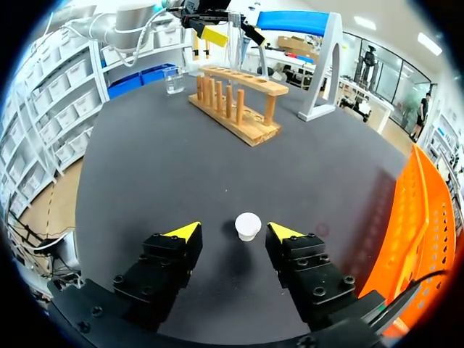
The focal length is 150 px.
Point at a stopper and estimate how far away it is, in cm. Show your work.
Position in the image: (247, 225)
Edges: (237, 216), (256, 235)
Span in pixels = √((256 − 237)² + (235 − 216)²) = 27 px
Real span ≈ 2.2 cm
Distance from the camera = focal length × real span / span in pixels = 150 × 2.2 / 27 = 12.2 cm
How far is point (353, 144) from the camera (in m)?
0.245
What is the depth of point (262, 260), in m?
0.122
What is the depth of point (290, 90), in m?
0.438
